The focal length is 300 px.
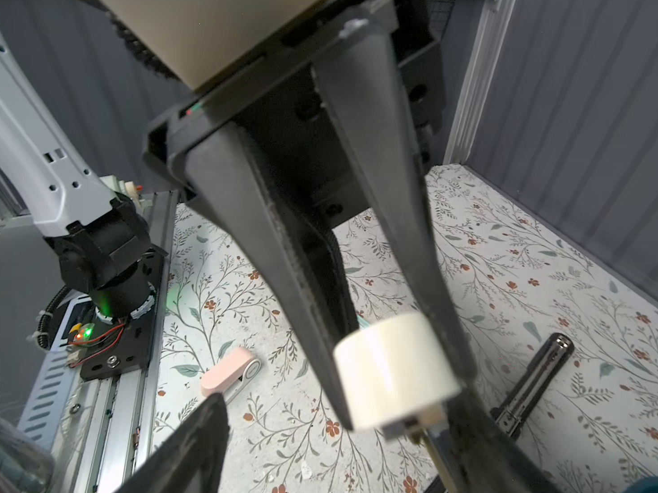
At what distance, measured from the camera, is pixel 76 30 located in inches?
19.05

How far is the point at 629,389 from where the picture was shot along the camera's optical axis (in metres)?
0.357

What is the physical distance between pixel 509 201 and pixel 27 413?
842 mm

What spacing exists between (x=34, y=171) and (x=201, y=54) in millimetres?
327

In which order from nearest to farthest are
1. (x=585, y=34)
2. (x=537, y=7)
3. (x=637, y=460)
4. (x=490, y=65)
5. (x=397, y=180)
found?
(x=397, y=180) → (x=637, y=460) → (x=585, y=34) → (x=537, y=7) → (x=490, y=65)

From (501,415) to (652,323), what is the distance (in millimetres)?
324

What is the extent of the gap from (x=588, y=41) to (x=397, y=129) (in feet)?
2.298

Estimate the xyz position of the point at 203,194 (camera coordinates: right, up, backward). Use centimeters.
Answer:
(-3.4, 1.3, -8.3)

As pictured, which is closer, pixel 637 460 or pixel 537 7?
pixel 637 460

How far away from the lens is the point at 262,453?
30.9 centimetres

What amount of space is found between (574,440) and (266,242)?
0.417 meters

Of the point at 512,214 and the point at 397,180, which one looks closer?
the point at 397,180

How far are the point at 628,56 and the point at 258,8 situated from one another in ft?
2.189

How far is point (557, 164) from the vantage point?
0.601 metres

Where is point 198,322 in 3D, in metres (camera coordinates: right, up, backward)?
(-0.179, -0.097, -0.423)

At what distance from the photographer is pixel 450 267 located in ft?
1.671

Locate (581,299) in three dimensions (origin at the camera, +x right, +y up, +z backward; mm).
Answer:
(395, -77, -459)

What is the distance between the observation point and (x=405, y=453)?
308 mm

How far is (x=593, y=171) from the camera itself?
54.0 centimetres

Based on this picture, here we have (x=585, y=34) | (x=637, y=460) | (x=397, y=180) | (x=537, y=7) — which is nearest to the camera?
(x=397, y=180)

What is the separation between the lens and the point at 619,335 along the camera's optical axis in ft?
1.350

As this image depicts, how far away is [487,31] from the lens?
0.665 m
